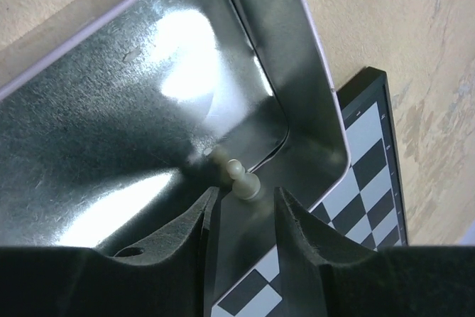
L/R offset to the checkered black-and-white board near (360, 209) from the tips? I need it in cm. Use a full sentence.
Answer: For the fingers to line up with the checkered black-and-white board near (360, 209), the hand should shift 9cm to the right.
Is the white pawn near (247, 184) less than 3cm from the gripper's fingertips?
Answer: Yes.
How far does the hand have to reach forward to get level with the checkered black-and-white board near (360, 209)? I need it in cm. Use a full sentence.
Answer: The forward distance from the fingertips along the gripper's pointing direction to the checkered black-and-white board near (360, 209) is 4cm.
